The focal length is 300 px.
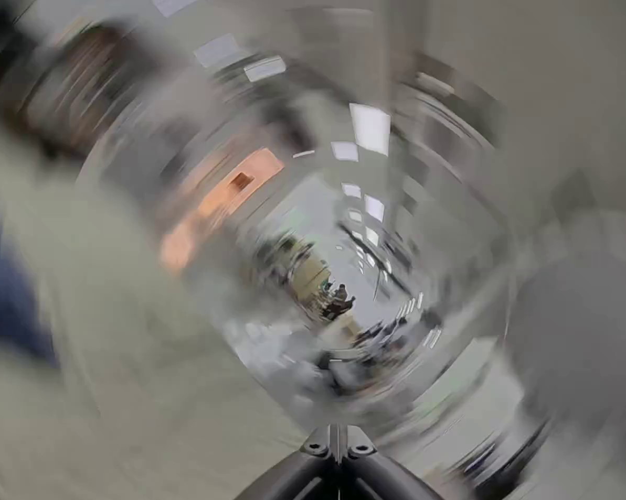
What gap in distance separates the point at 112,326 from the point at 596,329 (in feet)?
5.220

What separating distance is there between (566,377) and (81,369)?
1544mm

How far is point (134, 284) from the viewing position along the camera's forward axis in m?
0.888

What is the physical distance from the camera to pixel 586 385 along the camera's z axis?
72.1cm

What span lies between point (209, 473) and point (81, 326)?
1.447 ft

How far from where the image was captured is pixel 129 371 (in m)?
0.561

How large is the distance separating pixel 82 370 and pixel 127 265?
553mm

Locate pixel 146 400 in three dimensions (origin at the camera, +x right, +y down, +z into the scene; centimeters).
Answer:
(-38.3, 31.7, 54.2)

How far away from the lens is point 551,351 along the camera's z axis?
0.924 m

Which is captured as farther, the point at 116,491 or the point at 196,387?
the point at 196,387

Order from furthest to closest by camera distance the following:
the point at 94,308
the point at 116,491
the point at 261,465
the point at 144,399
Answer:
the point at 261,465
the point at 94,308
the point at 144,399
the point at 116,491

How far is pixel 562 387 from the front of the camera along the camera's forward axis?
818 mm

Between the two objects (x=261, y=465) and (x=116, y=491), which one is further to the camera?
(x=261, y=465)

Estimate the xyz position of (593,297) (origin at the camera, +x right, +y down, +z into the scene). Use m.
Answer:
(1.084, 0.131, 0.800)

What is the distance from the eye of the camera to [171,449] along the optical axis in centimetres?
49.2

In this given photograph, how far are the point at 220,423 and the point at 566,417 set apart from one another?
4.256ft

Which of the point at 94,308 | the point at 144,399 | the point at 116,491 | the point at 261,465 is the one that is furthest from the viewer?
the point at 261,465

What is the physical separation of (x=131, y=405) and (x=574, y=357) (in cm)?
146.1

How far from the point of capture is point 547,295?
1.015 metres

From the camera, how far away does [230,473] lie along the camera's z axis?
59.0 centimetres

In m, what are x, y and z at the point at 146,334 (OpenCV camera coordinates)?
(-0.482, 0.221, 0.748)

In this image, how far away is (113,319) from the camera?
638 mm

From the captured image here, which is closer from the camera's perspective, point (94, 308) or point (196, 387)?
point (94, 308)
